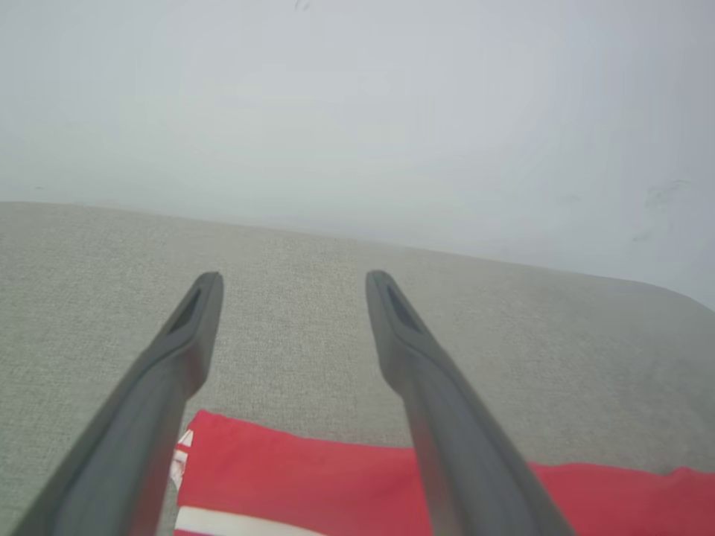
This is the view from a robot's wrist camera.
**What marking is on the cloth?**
White stripes

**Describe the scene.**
Two grey gripper fingers reach over a grey, fabric-like surface with a pale wall behind it. A red cloth with white stripes lies along the bottom of the view.

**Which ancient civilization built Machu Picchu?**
Machu Picchu was built by the Inca, in the 15th century.

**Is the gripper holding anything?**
No, the gripper's fingers are open with nothing held between them.

**Depth reading at point [622, 108] in meters? Tell me briefly.**
Its depth is about 0.622 meters.

